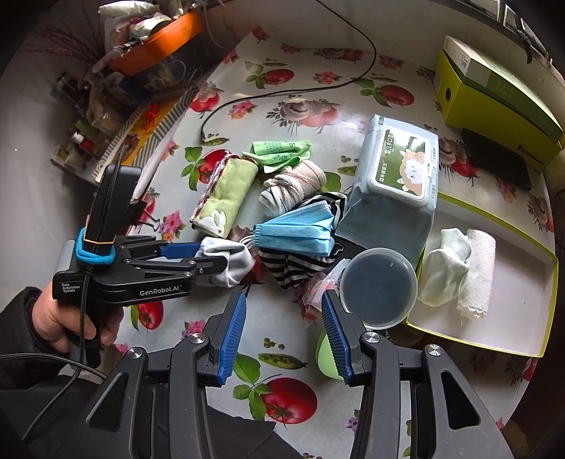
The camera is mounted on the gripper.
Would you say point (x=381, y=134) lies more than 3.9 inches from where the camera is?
yes
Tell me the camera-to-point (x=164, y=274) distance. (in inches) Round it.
Around 6 inches.
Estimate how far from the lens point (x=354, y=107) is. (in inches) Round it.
Maybe 12 inches.
